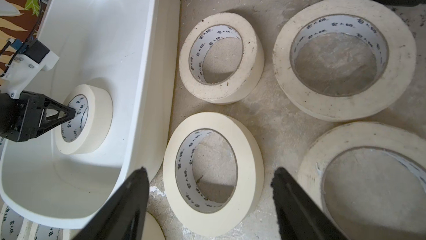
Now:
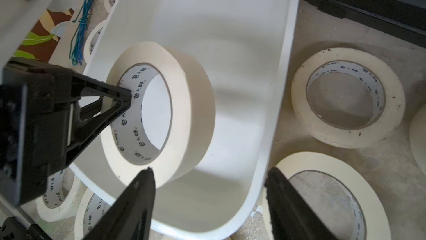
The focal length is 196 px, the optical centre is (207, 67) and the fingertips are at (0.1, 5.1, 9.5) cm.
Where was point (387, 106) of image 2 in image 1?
[245, 52]
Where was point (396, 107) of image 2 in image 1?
[251, 50]
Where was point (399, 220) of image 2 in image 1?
[279, 150]
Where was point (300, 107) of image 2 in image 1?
[185, 78]
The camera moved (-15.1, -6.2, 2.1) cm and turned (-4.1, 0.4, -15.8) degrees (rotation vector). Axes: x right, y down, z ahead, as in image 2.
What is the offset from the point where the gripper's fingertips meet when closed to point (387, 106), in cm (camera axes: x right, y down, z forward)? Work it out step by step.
Same point in image 1: (245, 52)
Lens distortion: small
Corrected for the turn = (245, 52) rotated by (4.1, -0.4, 15.8) degrees = (248, 49)
Disparity in x = 248 - 387 = -139 px
Pixels from centre = 248 - 207 = 41 px
Depth = (focal length * move right - pixels from centre * move ahead) / disparity = (196 * (-15.1) - 41 * 2.1) / (-139) = (-2959.6 - 86.1) / (-139) = -3045.7 / (-139) = 21.9 cm
Right of the camera ≈ 20.2 cm
Down from the camera ≈ 4.0 cm
Offset = (right, down, depth) - fingertips = (20.2, 4.0, 21.9) - (0.1, 5.1, 9.5) = (20.1, -1.1, 12.4) cm
Between the fingers? no
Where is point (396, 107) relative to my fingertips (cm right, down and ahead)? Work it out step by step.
Same point in image 1: (251, 50)
Lens distortion: small
Corrected for the turn = (251, 50) rotated by (4.1, -0.4, 15.8) degrees = (255, 49)
Disparity in x = 255 - 396 = -141 px
Pixels from centre = 255 - 207 = 48 px
Depth = (focal length * move right - pixels from centre * move ahead) / disparity = (196 * (-15.1) - 48 * 2.1) / (-141) = (-2959.6 - 100.8) / (-141) = -3060.4 / (-141) = 21.7 cm
Right of the camera ≈ 21.0 cm
Down from the camera ≈ 4.1 cm
Offset = (right, down, depth) - fingertips = (21.0, 4.1, 21.7) - (0.1, 5.1, 9.5) = (20.9, -1.0, 12.2) cm
Between the fingers? no
